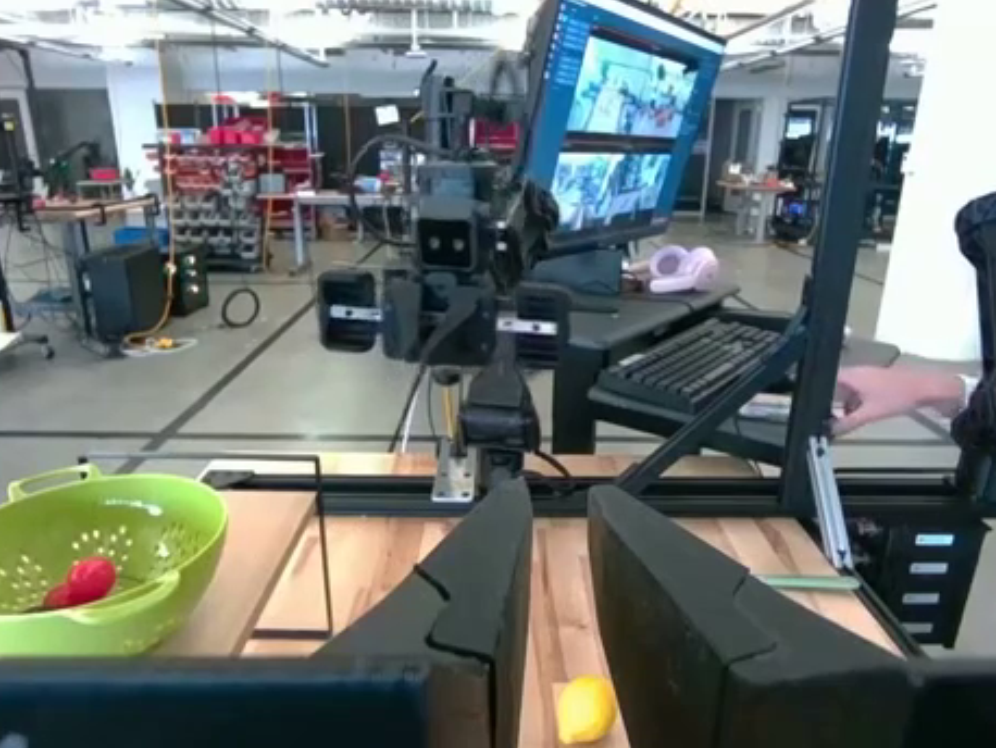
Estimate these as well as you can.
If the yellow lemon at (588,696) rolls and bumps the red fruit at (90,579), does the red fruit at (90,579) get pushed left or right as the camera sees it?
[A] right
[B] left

B

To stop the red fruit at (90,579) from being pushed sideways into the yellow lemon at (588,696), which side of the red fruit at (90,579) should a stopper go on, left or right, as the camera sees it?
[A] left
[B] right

B

